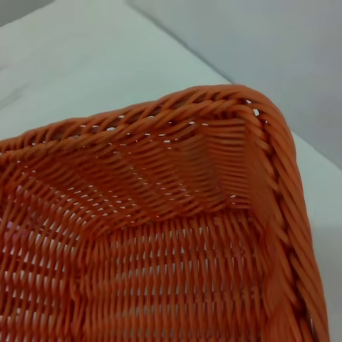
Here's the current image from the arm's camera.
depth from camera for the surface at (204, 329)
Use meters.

The surface at (204, 329) sits about 0.306 m away.

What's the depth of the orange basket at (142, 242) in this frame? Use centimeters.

That's 36.5 cm.

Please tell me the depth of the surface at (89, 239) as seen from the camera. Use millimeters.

Roughly 371 mm from the viewpoint.

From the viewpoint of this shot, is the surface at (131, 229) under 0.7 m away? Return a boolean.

true

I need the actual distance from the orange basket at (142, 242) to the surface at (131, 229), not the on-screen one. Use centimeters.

approx 1.8 cm

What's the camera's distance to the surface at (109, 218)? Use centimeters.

Approximately 37.1 cm.

